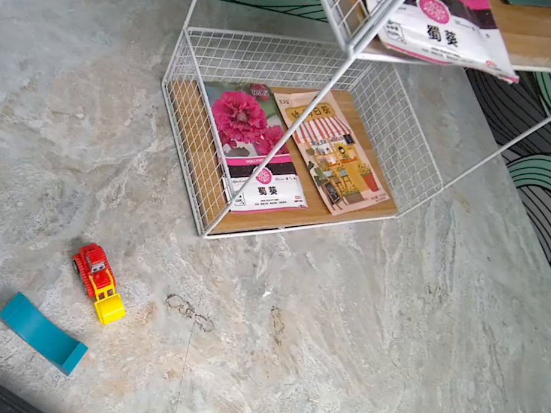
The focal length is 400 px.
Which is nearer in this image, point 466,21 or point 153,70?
point 466,21

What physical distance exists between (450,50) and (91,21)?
1.330ft

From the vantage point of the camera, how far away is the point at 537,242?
0.792 metres

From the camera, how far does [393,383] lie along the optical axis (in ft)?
1.651

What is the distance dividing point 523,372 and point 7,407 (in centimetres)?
65.9

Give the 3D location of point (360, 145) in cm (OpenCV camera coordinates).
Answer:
(11.2, -7.8, 64.9)

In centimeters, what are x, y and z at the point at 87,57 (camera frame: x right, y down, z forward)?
(-22.7, -16.8, 46.7)

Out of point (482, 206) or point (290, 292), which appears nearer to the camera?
point (290, 292)

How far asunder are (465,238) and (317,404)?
1.238ft

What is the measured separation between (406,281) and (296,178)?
0.200m

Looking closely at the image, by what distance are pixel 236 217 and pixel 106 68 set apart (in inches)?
9.10

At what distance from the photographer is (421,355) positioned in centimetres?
54.6

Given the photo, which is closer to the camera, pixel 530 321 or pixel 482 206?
pixel 530 321

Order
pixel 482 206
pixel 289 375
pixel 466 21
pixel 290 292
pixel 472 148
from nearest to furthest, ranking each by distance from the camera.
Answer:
pixel 466 21 < pixel 289 375 < pixel 290 292 < pixel 482 206 < pixel 472 148

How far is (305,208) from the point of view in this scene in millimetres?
532

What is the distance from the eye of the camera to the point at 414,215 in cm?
65.6

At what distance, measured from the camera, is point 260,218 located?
485 millimetres

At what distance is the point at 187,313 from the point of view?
0.405 metres

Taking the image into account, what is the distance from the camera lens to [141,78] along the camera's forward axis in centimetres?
49.8

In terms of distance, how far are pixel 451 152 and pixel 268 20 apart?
0.363 meters

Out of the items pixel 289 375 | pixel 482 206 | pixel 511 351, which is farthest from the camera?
pixel 482 206

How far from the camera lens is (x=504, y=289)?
2.267 feet

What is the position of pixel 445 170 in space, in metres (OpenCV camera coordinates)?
(0.257, -0.046, 0.742)
